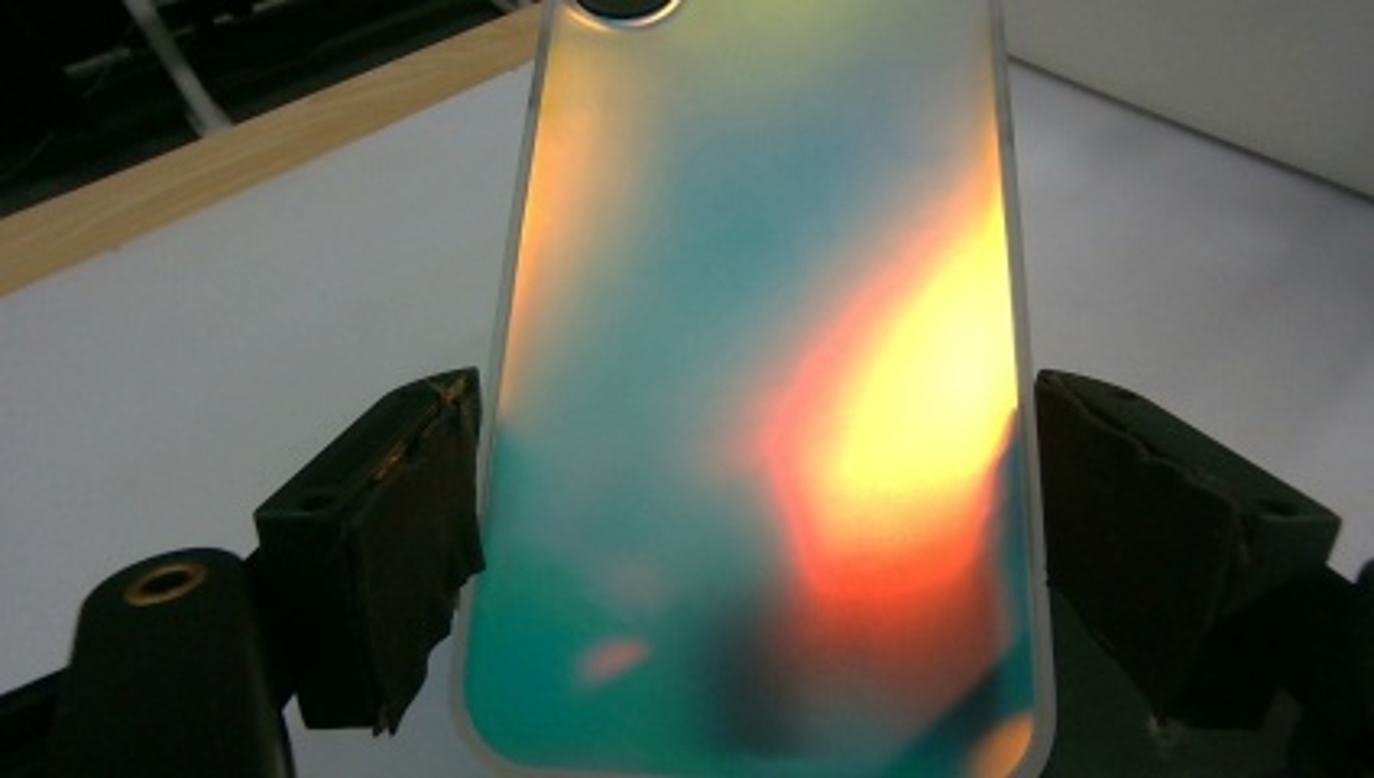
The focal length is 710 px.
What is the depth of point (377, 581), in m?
0.066
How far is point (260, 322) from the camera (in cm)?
26.1
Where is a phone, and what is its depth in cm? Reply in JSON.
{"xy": [756, 611], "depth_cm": 8.2}
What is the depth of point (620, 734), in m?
0.080
